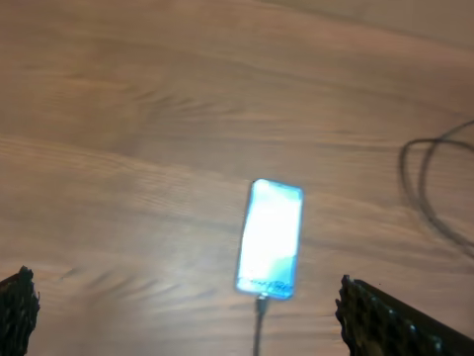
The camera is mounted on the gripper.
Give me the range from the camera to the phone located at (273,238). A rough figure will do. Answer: 45 centimeters
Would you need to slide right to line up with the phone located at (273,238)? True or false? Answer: true
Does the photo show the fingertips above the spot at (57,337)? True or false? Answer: true
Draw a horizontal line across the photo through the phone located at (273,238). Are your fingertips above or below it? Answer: below
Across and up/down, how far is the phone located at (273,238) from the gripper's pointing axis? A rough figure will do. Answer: right: 12 centimeters and down: 20 centimeters
